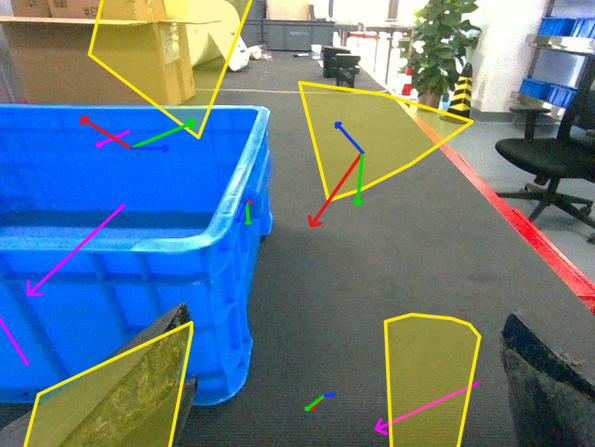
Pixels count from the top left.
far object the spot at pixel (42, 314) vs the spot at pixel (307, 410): spot at pixel (307, 410)
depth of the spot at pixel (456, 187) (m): 0.720
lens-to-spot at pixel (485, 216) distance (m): 0.620
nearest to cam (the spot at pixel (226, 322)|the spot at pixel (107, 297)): spot at pixel (107, 297)
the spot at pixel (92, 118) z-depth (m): 0.499
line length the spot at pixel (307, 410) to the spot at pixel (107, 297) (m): 0.186
